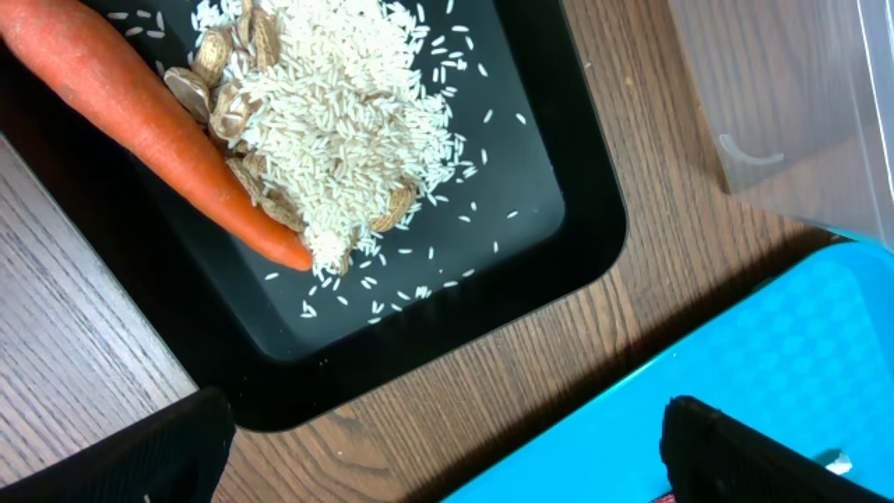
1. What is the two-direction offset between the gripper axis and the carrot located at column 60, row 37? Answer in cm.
left 12.6 cm, then up 7.1 cm
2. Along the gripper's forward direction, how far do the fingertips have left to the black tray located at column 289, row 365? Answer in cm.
10.3 cm
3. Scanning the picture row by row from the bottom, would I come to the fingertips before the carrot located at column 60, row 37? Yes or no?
yes
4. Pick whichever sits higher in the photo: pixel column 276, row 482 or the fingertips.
the fingertips
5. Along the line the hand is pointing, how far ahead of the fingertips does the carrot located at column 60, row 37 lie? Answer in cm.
9.1 cm
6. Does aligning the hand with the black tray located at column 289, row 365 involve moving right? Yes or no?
no
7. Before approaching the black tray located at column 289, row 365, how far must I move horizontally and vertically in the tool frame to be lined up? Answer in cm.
left 7.7 cm, then down 7.4 cm
